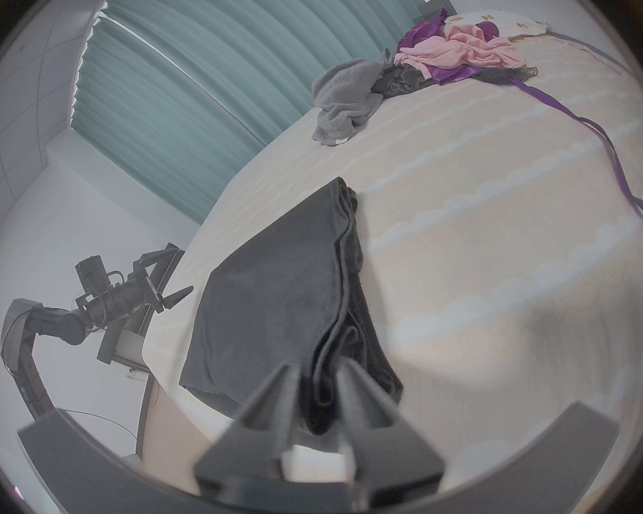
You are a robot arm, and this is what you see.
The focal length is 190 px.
By my estimate, the spot at pixel (x=224, y=204) is 33.7 inches from the camera.
Comparing the spot at pixel (x=337, y=118) and the spot at pixel (x=393, y=351), the more distant object is the spot at pixel (x=337, y=118).
From the lens, the spot at pixel (x=213, y=338) is about 8.4 inches away.
The picture puts the spot at pixel (x=356, y=130) at a depth of 12.4 inches.
Of the pair the spot at pixel (x=461, y=363) and the spot at pixel (x=323, y=252), the one farther out is the spot at pixel (x=323, y=252).
distance from the spot at pixel (x=224, y=204) to the spot at pixel (x=356, y=130) is roughly 30.5 inches
